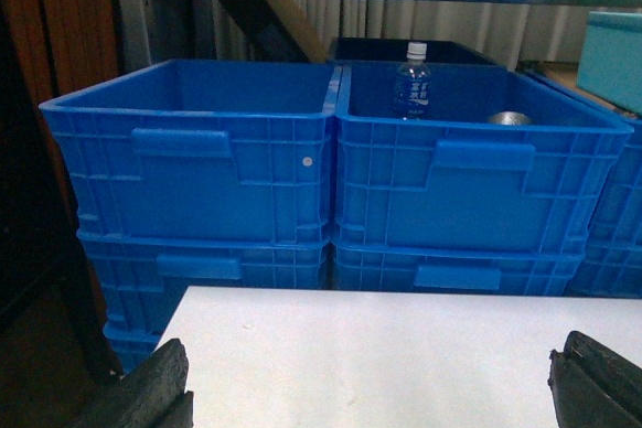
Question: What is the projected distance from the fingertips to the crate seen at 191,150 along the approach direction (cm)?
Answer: ~38.7cm

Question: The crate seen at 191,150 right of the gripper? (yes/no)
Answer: no

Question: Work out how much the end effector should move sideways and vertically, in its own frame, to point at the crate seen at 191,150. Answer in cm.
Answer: left 15.8cm and down 7.5cm

